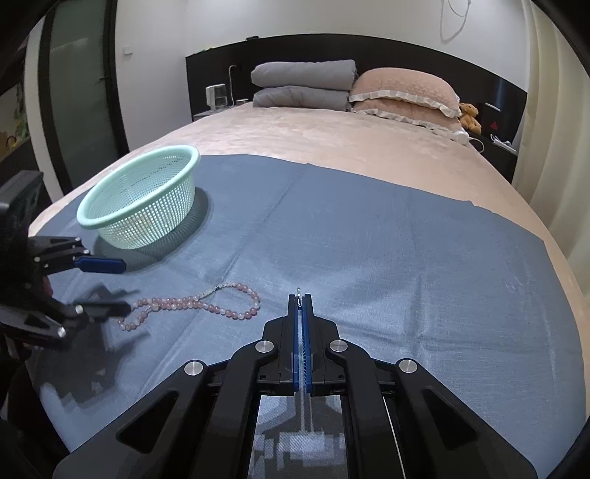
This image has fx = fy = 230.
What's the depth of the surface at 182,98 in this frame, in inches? 65.9 inches
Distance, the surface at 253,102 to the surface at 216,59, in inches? 30.6 inches
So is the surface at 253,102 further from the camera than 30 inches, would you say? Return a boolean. true
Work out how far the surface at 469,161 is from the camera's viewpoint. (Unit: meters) 0.566 meters
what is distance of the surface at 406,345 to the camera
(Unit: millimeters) 162 millimeters
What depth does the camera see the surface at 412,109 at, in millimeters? 945 millimeters
